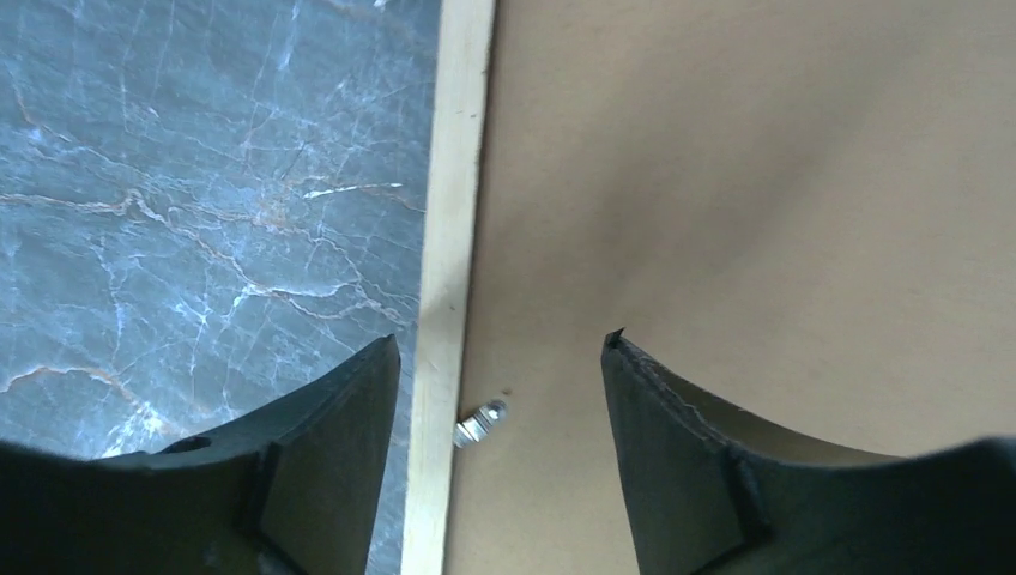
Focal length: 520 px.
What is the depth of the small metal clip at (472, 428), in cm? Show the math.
Real size ≈ 2.3 cm
Edges: (454, 442), (506, 405)
Size in the image = √((506 - 454)² + (442 - 405)²) = 64 px
Distance from the camera = focal length × real size / size in the image = 520 × 2.3 / 64 = 18.7 cm
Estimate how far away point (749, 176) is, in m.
0.177
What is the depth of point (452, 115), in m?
0.160
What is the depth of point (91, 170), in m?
0.170
